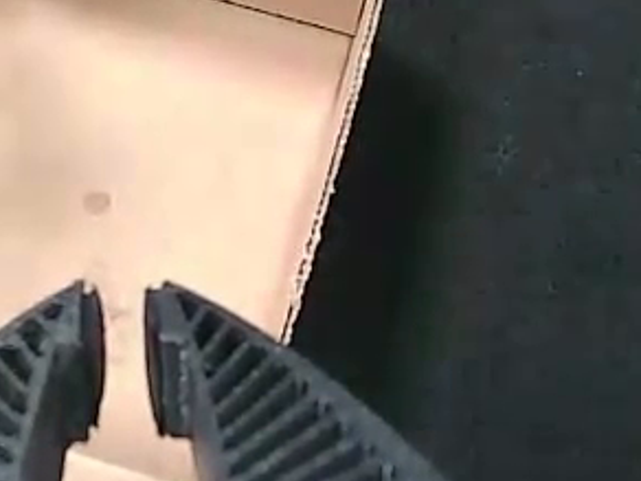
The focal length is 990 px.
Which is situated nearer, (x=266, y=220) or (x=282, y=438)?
(x=282, y=438)

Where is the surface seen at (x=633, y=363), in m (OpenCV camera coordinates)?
(0.069, 0.027, 0.238)

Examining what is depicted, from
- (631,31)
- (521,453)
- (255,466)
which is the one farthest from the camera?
(631,31)

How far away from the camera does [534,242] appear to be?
249 millimetres

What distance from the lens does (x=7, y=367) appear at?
112 mm

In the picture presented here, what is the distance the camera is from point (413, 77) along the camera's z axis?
10.47 inches

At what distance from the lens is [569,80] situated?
271mm

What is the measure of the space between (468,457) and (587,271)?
55 mm

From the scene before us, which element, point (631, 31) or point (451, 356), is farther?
point (631, 31)

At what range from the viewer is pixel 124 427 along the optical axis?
21.3 cm

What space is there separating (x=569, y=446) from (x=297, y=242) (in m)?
0.073

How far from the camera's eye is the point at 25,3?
0.851ft

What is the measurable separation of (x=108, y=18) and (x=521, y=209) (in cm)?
11.7

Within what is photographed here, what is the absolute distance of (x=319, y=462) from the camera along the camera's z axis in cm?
10.2

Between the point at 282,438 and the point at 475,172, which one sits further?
the point at 475,172

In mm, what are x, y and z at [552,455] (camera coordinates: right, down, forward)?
(49, 46, 227)

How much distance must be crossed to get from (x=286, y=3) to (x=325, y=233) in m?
0.065

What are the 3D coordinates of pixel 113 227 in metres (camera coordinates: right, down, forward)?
(-0.049, -0.003, 0.234)

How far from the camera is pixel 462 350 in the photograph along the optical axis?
234 millimetres

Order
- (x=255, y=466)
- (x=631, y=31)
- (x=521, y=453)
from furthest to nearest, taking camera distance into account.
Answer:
1. (x=631, y=31)
2. (x=521, y=453)
3. (x=255, y=466)

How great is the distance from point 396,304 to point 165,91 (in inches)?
3.11

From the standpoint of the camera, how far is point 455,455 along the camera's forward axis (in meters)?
0.223

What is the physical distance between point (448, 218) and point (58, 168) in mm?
96
